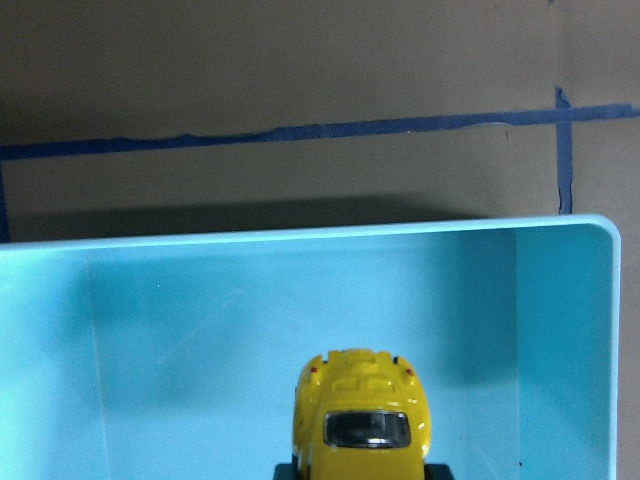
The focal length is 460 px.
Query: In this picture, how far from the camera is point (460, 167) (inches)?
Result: 12.6 inches
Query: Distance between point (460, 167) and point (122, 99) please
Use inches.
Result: 9.4 inches
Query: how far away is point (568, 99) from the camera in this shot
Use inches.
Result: 12.3 inches
